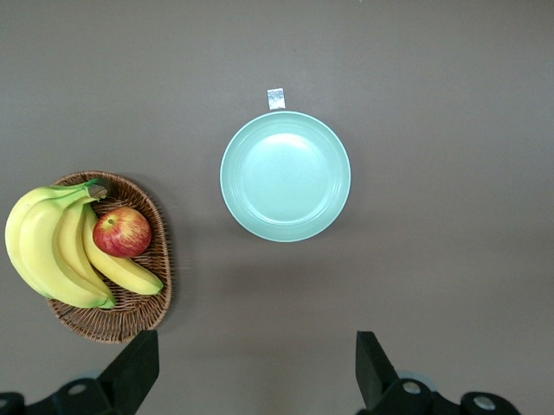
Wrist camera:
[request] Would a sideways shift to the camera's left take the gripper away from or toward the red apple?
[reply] toward
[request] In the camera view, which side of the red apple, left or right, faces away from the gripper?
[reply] left
